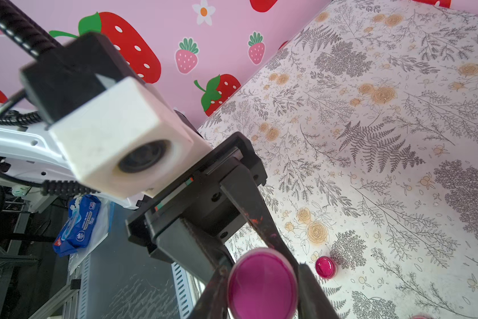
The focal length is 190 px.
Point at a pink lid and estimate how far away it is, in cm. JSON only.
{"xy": [263, 293], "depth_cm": 8.1}
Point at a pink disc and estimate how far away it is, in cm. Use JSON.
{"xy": [326, 268], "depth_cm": 32.3}
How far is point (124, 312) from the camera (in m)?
0.507
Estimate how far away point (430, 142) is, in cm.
34.9
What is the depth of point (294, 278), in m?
0.083
